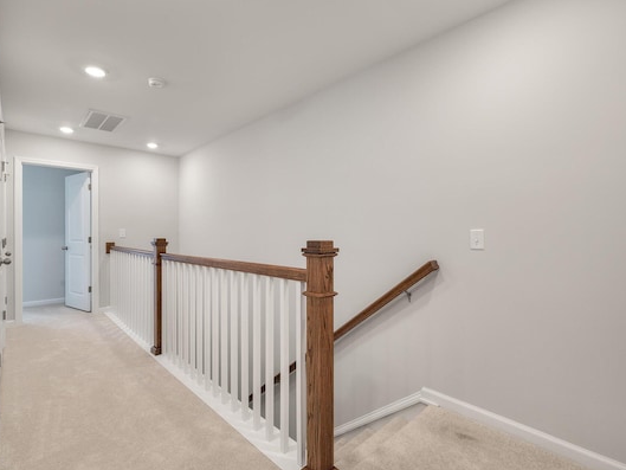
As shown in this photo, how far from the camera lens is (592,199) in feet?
5.42

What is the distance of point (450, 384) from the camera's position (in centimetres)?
212

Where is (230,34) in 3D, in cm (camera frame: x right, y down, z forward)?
(-53, -126, 221)

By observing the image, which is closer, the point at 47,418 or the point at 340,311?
the point at 47,418

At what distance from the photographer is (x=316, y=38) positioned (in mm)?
2255

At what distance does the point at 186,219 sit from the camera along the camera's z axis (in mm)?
5188

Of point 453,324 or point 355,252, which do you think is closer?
point 453,324

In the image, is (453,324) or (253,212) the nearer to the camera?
(453,324)

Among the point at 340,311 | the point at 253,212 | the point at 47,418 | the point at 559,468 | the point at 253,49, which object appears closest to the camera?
the point at 559,468

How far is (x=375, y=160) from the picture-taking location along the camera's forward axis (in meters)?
2.57

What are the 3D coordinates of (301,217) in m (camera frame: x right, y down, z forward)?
(-0.11, -0.16, 3.22)

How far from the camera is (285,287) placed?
1.61 m

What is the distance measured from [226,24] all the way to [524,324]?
239cm

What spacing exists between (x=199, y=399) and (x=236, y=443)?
1.78 feet

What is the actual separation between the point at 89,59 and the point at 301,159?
69.3 inches

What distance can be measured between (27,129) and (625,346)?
5.56m

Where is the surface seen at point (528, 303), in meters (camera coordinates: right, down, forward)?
(1.12, 0.36, 1.84)

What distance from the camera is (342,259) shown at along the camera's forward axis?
2817 millimetres

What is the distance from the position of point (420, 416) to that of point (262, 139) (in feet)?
9.65

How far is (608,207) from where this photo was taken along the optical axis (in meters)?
1.61

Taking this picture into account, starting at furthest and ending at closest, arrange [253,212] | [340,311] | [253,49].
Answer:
1. [253,212]
2. [340,311]
3. [253,49]

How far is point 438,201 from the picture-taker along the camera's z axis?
7.22 ft

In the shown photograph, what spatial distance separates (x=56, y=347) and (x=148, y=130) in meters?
2.47
